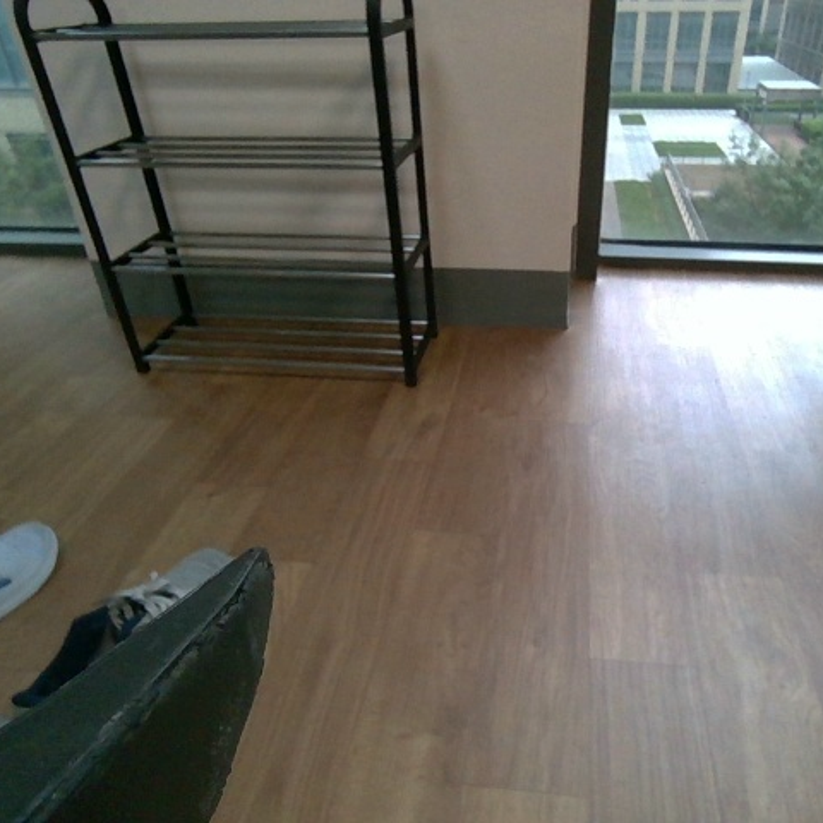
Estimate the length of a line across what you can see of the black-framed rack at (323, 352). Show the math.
True span ≈ 58.0 cm
Opposite edges: (74, 192), (426, 192)
Span in the image = 426 - 74 = 352 px
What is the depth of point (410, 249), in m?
1.24
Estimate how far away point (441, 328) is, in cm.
135.7
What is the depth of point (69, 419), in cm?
108.7
